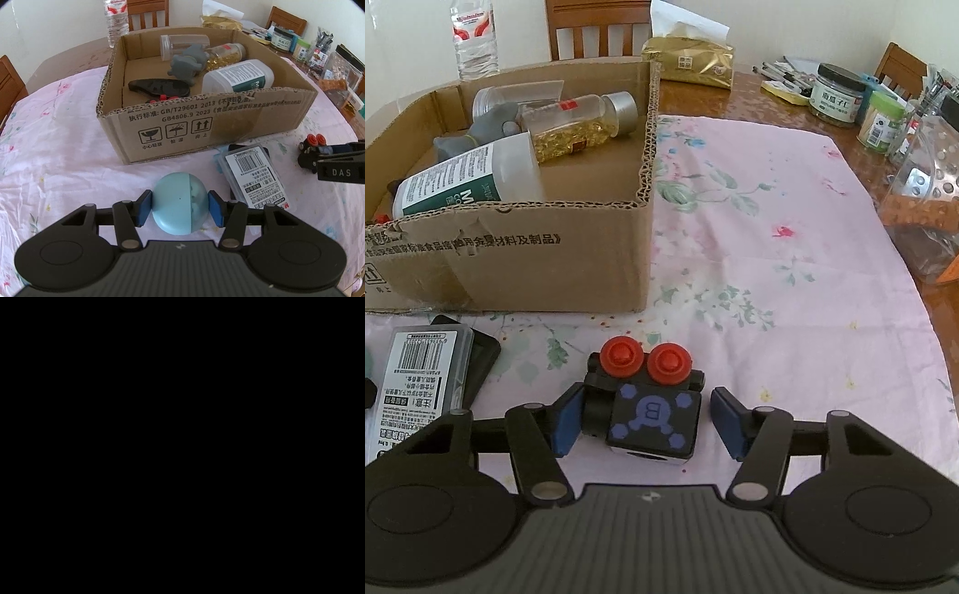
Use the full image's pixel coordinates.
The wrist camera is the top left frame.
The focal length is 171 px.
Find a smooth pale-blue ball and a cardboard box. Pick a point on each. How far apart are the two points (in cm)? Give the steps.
Smooth pale-blue ball: at (180, 203), depth ~ 13.4 cm
Cardboard box: at (205, 128), depth ~ 16.0 cm
Offset across the image ~ 6.9 cm
Depth offset = 16.0 - 13.4 = 2.6 cm
Straight-line distance = sqrt(offset across the image**2 + depth offset**2) = sqrt(6.9**2 + 2.6**2) = 7.4 cm
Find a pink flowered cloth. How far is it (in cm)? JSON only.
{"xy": [57, 160], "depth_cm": 17.8}
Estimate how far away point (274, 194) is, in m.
0.143
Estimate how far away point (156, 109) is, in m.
0.126
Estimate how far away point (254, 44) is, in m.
0.249
